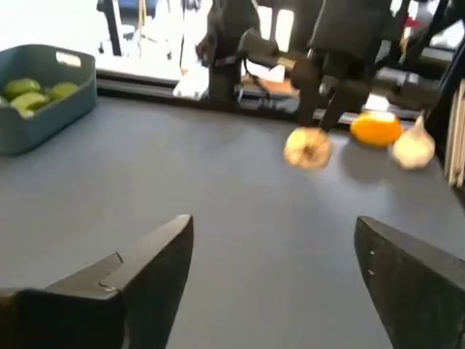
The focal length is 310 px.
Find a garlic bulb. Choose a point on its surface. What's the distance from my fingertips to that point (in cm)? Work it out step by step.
Where the fingertips would meet: pixel (275, 233), depth ≈ 11.0 cm
Garlic bulb: pixel (414, 145), depth ≈ 44.5 cm
Forward = object depth - fingertip depth = 44.5 - 11.0 = 33.5 cm
Right of the fingertips ≈ 23.0 cm
Down from the fingertips ≈ -6.5 cm
Straight-line distance = √(forward² + right² + down²) = √(33.5² + 23.0² + (-6.5)²) = 41.2 cm
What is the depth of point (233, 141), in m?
0.479
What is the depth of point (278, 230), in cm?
35.4
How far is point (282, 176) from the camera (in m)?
0.425
